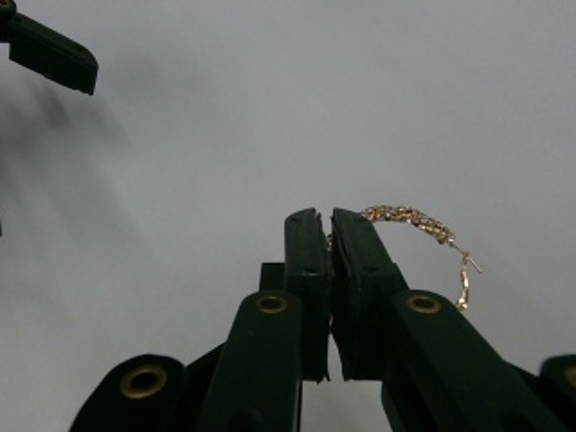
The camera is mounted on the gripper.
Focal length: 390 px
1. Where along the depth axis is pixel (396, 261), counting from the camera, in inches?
~6.6in.
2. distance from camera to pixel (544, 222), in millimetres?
~168mm.
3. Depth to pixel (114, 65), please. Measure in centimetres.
~25.0cm.
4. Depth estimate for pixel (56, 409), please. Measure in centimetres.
~15.4cm.
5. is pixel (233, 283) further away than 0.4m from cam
Nope.
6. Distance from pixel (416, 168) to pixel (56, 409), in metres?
~0.186m.
